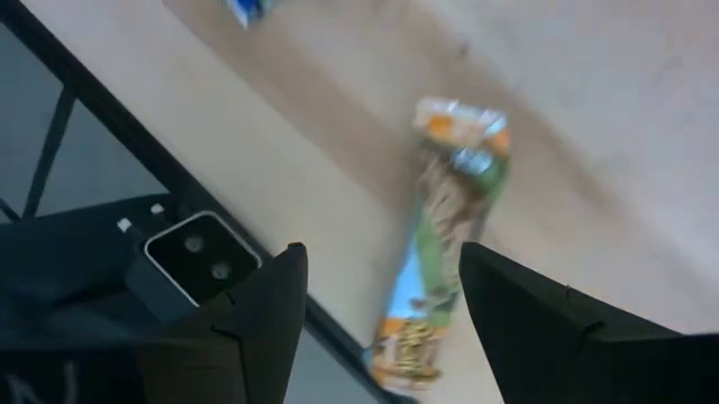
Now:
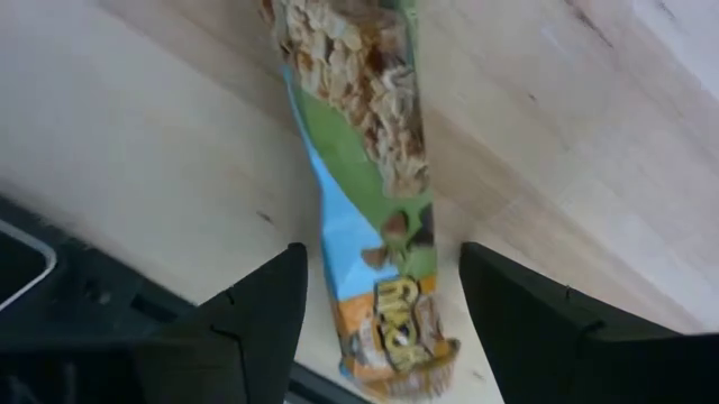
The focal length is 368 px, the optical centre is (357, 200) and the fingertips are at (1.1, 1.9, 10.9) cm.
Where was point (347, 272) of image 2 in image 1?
[398, 304]
